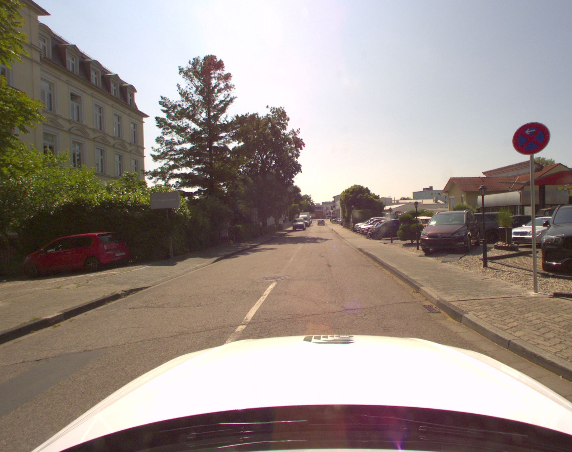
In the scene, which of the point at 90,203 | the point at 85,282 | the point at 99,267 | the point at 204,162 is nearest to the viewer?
the point at 85,282

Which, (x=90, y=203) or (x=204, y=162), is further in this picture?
(x=204, y=162)

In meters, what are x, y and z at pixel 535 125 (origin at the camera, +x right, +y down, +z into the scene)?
(4.63, -1.84, 5.09)

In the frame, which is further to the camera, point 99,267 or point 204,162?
point 204,162

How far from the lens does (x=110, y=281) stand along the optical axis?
8.99 meters

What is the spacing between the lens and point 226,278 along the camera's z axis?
8.96 m

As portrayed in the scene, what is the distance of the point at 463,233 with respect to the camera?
10.8 meters

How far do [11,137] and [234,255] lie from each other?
9360 mm

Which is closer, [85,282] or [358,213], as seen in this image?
[85,282]

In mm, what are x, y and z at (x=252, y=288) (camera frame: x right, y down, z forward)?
(-728, 1429, 7345)

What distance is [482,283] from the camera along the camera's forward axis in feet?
20.6

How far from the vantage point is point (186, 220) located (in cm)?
1567

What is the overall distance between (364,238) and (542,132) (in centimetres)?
2151

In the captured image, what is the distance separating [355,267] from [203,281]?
4.67 meters

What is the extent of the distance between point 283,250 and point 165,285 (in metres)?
8.97

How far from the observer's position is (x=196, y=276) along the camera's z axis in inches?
373

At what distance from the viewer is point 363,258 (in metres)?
12.2

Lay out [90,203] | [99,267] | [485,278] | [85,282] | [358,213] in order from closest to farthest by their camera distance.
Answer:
[485,278] < [85,282] < [99,267] < [90,203] < [358,213]

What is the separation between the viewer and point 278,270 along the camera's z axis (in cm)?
982

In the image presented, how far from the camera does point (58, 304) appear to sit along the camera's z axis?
6.50 metres

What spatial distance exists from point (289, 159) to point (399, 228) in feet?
69.8

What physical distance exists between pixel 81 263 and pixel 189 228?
4635 mm

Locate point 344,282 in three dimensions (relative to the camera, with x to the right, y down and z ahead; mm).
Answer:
(1509, 1397, 7629)
